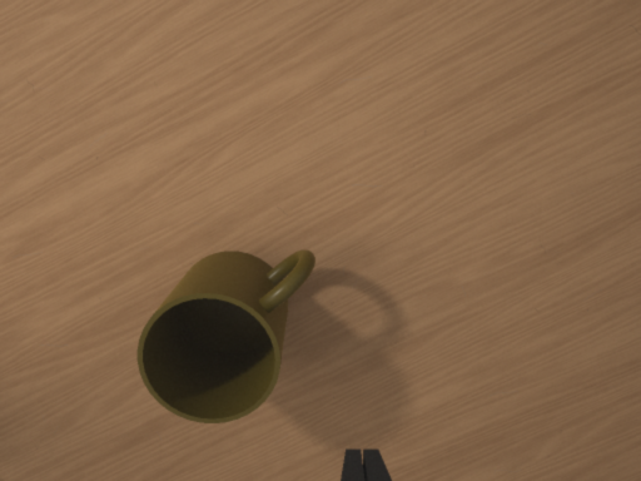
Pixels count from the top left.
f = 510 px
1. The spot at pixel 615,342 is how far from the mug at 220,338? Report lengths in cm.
About 29.1 cm
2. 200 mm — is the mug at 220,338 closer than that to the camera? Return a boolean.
False
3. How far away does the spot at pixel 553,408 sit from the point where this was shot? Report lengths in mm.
About 388 mm
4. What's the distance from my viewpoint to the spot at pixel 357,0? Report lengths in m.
About 0.316 m
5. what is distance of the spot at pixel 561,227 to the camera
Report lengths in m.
About 0.353 m
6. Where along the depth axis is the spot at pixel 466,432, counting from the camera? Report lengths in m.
About 0.392 m
